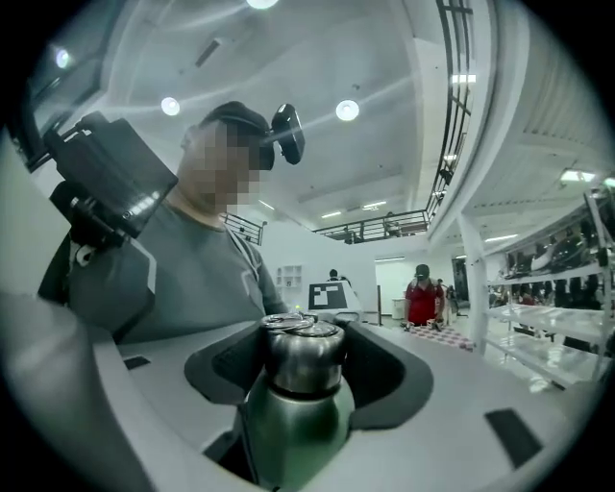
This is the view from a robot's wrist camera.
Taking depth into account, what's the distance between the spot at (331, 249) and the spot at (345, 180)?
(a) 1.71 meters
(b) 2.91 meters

b

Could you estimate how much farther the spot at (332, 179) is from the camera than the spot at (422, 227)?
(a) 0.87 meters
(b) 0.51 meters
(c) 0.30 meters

a

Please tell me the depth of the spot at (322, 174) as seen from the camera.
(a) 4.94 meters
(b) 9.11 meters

a

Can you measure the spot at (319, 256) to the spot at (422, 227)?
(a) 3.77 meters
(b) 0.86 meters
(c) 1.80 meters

a

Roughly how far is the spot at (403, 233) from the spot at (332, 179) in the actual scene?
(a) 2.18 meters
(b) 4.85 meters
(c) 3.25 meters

c

